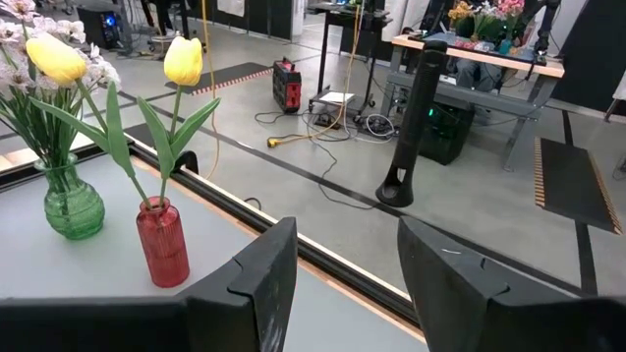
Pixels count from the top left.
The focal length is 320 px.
the surface at (385,30) observed depth: 3.43 m
the surface at (568,185) vs the surface at (109,196) nearer camera: the surface at (109,196)
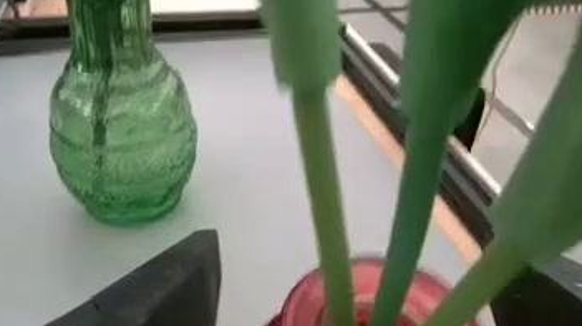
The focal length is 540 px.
the surface at (231,167) observed depth: 0.35 m
the surface at (357,110) vs the surface at (309,225) nearer camera: the surface at (309,225)
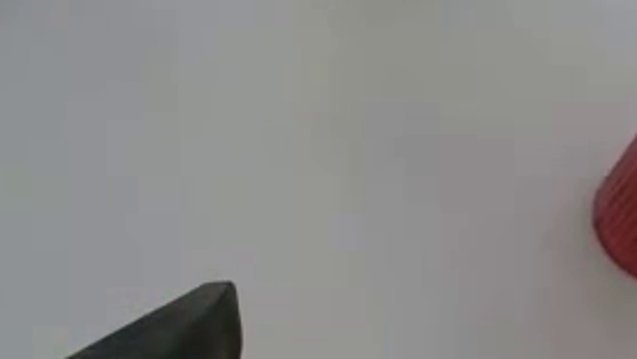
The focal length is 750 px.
the surface at (601,246) observed depth: 0.27 m
the surface at (443,91) vs the surface at (573,334) nearer camera: the surface at (573,334)
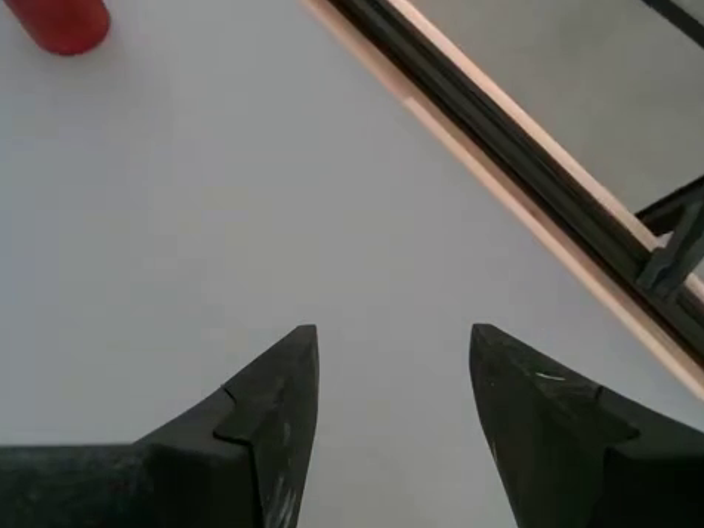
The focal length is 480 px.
the surface at (664,166) observed depth: 1.33 m
the surface at (542,425) vs the surface at (400,303) nearer camera: the surface at (542,425)
